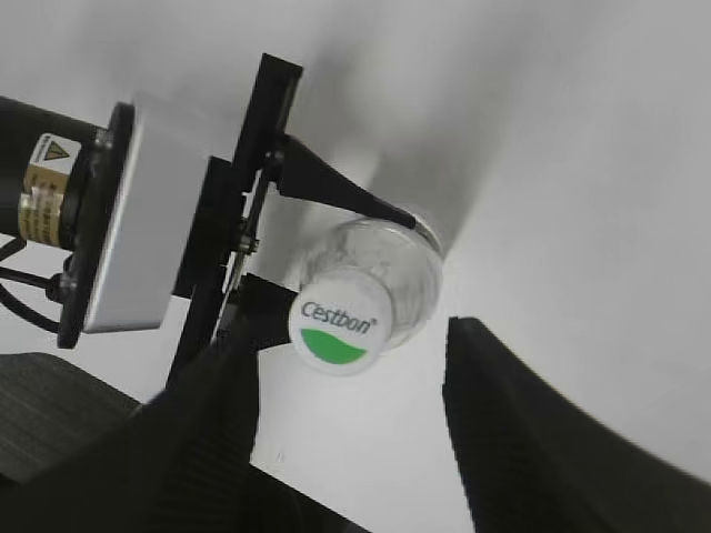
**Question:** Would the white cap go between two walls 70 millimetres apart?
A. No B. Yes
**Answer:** B.

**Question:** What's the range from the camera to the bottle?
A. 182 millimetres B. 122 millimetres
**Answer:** A.

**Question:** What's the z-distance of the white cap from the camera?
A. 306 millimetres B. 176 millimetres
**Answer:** B.

